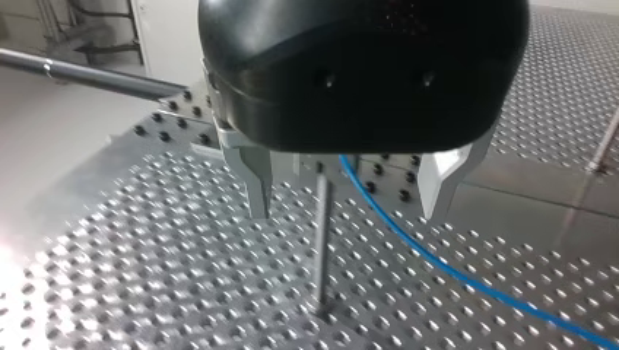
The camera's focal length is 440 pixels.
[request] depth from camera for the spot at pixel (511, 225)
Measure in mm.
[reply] roughly 362 millimeters
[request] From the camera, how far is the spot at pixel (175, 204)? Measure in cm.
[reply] roughly 36 centimeters
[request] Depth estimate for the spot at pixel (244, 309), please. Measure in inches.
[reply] roughly 11 inches
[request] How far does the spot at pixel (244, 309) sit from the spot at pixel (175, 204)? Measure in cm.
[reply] roughly 12 centimeters
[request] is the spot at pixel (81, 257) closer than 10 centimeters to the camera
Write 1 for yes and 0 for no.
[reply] 0
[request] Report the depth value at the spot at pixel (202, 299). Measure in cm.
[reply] roughly 29 centimeters
